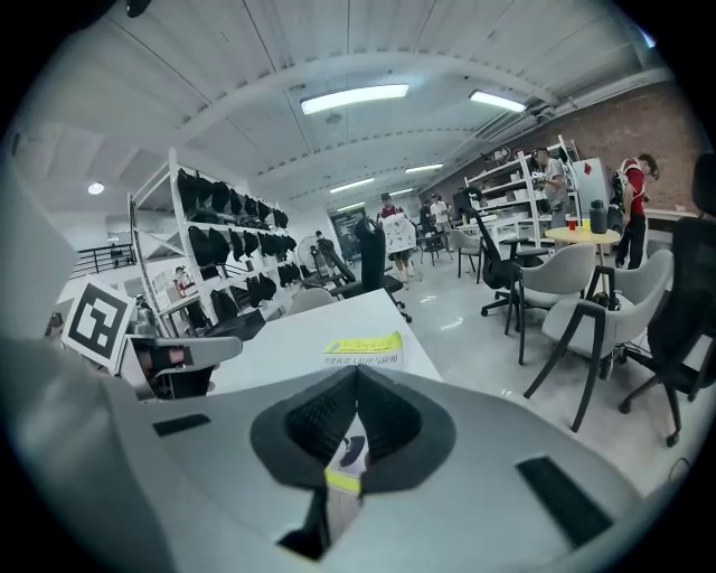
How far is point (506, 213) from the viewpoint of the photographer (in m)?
2.821

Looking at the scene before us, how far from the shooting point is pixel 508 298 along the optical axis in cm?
125.2

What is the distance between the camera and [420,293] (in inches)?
91.68

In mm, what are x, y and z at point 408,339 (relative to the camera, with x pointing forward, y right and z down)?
(325, 103, 113)

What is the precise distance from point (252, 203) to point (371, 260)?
1386mm

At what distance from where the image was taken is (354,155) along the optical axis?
3.088 meters

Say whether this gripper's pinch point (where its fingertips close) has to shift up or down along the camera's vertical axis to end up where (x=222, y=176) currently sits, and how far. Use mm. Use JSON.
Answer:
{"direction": "up", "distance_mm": 1782}

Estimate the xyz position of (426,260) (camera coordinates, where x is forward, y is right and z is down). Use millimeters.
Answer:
(3993, 1712, -593)

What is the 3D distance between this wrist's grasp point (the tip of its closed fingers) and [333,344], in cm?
28.5

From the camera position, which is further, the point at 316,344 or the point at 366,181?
the point at 366,181

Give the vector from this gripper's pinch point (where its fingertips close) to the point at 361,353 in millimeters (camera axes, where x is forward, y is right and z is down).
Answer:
(204, 15, 80)

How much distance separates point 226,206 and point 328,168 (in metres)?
3.037

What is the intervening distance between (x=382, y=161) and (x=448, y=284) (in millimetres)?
3468

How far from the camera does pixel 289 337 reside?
1.644ft

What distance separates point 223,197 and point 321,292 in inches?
43.01

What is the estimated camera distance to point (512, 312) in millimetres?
1220

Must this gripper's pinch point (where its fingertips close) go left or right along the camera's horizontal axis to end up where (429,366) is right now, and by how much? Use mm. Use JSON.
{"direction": "right", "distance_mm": 121}

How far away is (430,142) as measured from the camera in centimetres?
301.4

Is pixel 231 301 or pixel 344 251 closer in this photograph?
pixel 231 301

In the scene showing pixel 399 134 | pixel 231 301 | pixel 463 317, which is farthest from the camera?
pixel 399 134

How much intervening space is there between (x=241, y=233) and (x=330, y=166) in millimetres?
3056

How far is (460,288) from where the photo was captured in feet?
6.776

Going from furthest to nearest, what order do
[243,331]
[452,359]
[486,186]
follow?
[486,186]
[452,359]
[243,331]

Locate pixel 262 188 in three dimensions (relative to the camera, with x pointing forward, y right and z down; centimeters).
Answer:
(313.9, -210.0, -210.5)

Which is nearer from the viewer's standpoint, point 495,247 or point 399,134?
point 495,247

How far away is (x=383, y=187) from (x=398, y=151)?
1.206 metres

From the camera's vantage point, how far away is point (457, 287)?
7.002 feet
